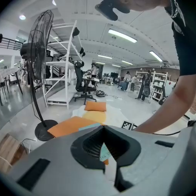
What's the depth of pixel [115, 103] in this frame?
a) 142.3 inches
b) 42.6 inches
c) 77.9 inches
c) 77.9 inches
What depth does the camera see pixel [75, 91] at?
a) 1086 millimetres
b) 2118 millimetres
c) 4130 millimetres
b) 2118 millimetres
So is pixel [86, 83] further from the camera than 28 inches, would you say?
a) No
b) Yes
b) Yes
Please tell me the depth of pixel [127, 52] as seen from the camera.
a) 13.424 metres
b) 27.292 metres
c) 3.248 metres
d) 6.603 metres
c) 3.248 metres
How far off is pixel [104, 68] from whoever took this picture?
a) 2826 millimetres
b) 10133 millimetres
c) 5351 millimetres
c) 5351 millimetres
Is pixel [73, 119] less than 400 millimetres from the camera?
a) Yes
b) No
b) No
